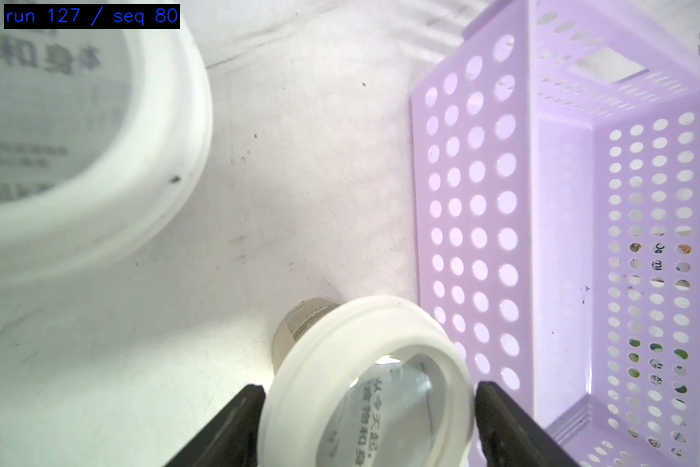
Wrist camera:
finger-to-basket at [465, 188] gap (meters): 0.097
